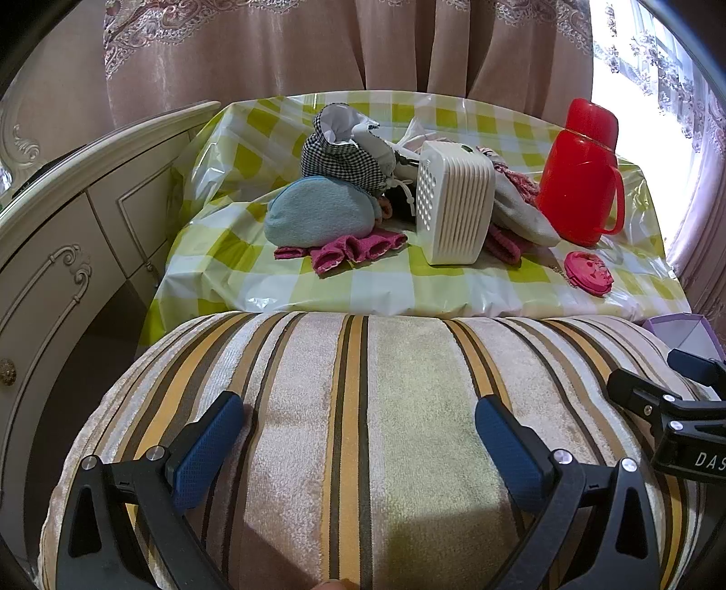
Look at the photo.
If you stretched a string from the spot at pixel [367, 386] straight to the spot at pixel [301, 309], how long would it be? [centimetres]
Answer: 13.9 cm
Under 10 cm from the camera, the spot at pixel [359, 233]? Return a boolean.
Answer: False
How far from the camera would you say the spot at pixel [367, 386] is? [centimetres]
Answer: 12.6 cm
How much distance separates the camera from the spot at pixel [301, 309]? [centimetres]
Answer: 24.9 cm
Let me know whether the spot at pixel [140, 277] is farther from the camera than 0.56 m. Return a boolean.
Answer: False
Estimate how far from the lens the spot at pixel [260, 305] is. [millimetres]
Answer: 251 mm
